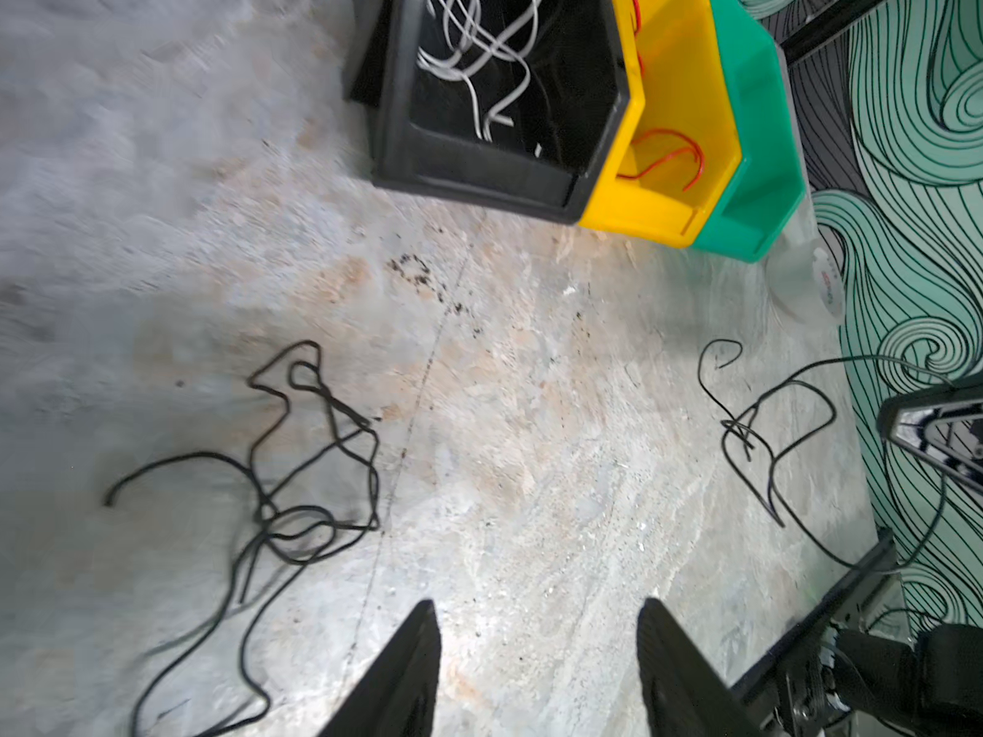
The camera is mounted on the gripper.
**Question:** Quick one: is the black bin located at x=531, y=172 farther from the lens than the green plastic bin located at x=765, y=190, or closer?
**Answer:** closer

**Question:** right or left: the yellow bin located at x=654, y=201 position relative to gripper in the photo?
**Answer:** right

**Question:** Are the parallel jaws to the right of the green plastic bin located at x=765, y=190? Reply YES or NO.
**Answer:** NO

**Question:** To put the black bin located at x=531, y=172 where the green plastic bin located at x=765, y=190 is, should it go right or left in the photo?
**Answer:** right

